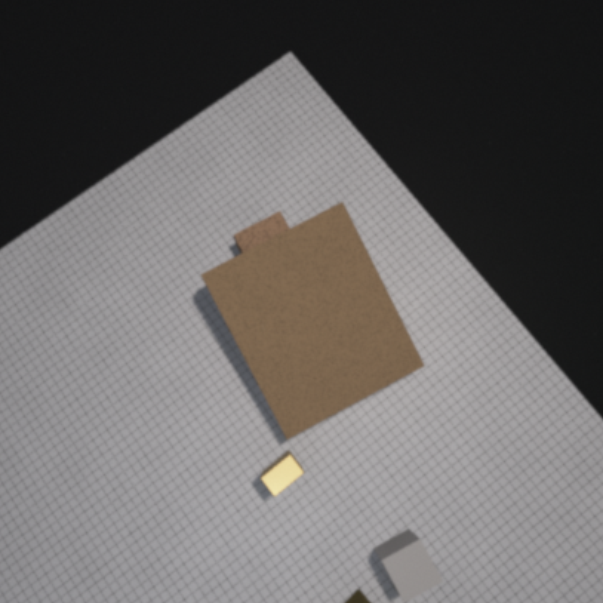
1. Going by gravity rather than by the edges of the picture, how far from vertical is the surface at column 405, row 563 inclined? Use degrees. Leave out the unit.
90
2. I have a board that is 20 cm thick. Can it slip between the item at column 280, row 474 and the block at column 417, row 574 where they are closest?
No.
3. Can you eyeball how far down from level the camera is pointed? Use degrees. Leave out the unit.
78
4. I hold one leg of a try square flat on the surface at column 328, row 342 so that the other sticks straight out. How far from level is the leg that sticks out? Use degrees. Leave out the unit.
76
